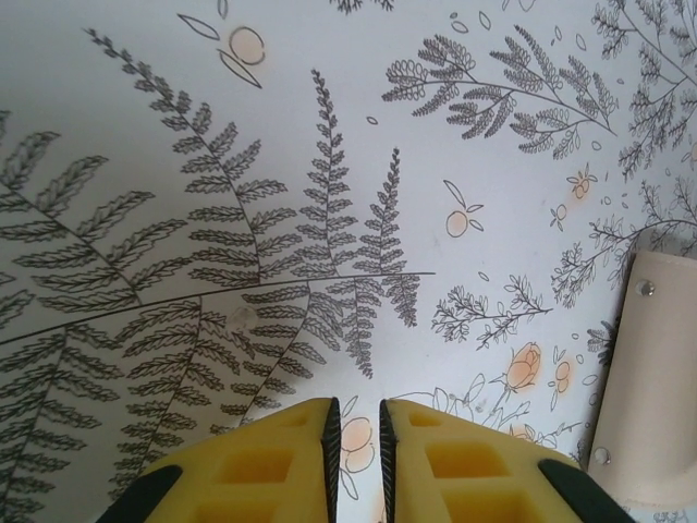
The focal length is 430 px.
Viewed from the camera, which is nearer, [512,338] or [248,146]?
[248,146]

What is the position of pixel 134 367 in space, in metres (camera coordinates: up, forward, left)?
(-0.021, 0.085, 0.044)

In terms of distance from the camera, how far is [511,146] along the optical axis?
0.437 ft

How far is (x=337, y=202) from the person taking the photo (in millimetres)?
104

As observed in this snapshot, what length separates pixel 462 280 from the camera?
131 millimetres

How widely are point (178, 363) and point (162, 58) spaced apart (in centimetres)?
6.1

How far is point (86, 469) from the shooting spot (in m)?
0.083

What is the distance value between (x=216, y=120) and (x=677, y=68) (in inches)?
7.92

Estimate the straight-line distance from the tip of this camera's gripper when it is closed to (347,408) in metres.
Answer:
0.022

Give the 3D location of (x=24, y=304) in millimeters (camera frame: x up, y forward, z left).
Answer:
(-7, 74, 58)

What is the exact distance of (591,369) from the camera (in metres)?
0.181

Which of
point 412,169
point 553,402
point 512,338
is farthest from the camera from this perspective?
point 553,402

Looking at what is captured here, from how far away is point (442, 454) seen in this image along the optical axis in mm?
69

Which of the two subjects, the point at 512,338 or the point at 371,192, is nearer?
the point at 371,192

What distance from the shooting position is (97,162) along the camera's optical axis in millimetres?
76

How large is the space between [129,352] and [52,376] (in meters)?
0.013

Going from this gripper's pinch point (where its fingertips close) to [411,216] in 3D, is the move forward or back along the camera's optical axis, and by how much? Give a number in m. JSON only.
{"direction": "forward", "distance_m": 0.023}

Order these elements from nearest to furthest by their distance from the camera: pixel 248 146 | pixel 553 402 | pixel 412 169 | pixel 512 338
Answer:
pixel 248 146
pixel 412 169
pixel 512 338
pixel 553 402

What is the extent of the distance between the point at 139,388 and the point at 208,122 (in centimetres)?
5.6

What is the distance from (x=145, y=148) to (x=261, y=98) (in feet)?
0.086

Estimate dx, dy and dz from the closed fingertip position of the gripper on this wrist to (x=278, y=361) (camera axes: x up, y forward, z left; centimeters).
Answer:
(1.1, 0.8, 2.0)

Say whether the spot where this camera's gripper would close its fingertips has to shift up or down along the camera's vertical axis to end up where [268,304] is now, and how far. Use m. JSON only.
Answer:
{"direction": "up", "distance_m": 0.025}

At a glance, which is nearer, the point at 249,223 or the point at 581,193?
the point at 249,223

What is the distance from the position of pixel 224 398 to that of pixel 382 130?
7.5 centimetres

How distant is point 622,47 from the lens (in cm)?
15.7

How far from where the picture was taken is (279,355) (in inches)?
4.00

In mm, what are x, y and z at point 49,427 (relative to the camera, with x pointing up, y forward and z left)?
(-31, 79, 57)
